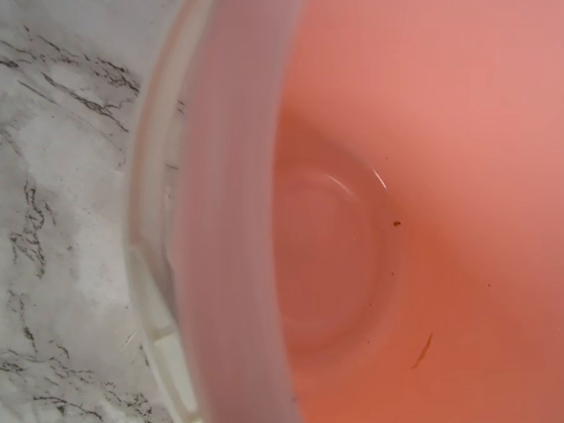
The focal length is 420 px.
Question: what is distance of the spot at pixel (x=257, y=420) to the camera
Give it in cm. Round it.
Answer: Around 6 centimeters.

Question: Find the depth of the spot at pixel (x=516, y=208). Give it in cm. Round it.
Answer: Looks like 18 centimeters.

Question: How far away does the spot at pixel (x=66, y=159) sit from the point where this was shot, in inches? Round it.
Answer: About 9 inches from the camera.

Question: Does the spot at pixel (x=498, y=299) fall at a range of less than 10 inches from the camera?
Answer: yes

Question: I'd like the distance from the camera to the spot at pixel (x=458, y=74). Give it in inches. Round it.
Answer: Depth: 7 inches.

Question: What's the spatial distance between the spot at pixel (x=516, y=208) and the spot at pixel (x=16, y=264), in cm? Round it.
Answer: approx 23 centimeters

